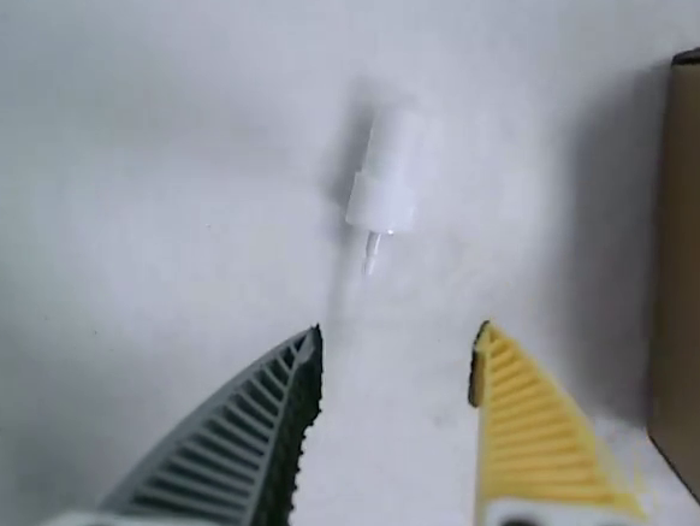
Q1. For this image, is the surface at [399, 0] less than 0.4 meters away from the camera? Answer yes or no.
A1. Yes

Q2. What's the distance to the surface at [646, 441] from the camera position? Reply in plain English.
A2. I'd estimate 0.231 meters.

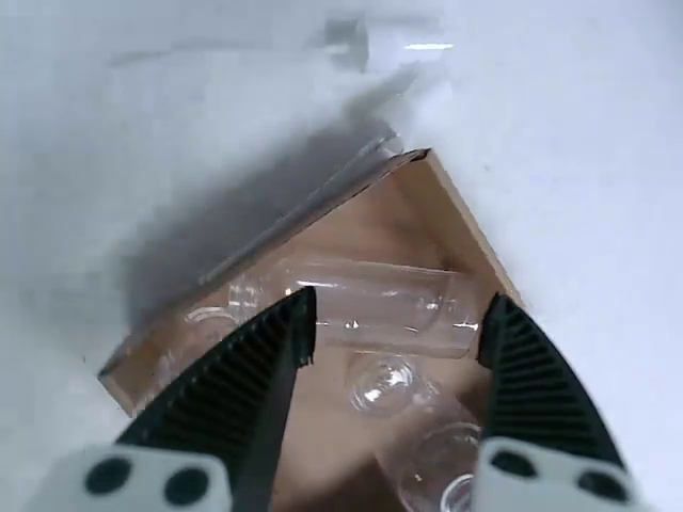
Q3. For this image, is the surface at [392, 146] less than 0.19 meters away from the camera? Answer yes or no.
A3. No

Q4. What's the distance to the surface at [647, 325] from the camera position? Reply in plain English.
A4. I'd estimate 0.299 meters.

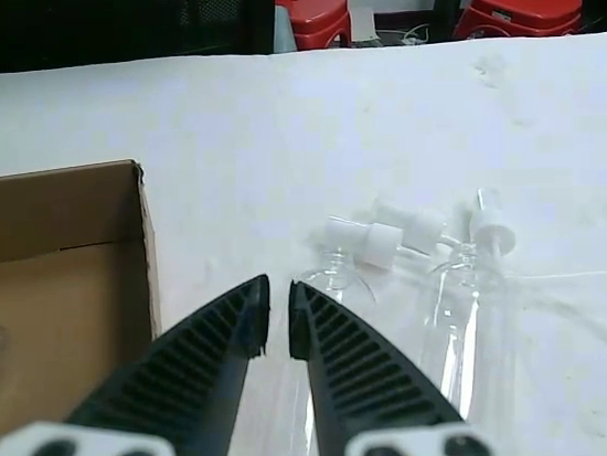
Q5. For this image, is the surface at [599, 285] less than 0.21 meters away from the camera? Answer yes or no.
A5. No

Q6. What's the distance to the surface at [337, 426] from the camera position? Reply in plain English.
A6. I'd estimate 0.085 meters.

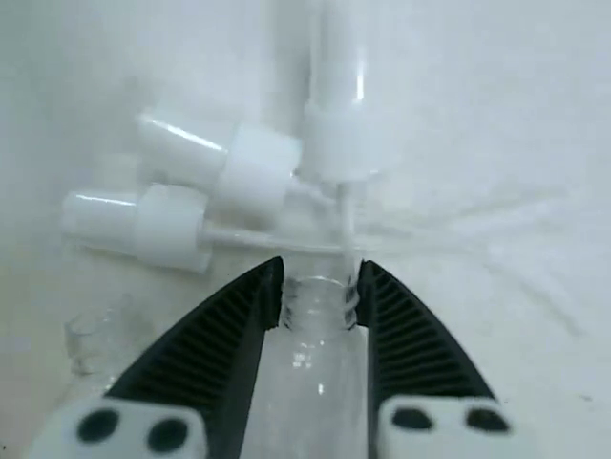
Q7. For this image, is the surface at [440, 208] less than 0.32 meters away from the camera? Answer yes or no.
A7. Yes

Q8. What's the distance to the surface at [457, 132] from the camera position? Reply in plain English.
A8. I'd estimate 0.135 meters.

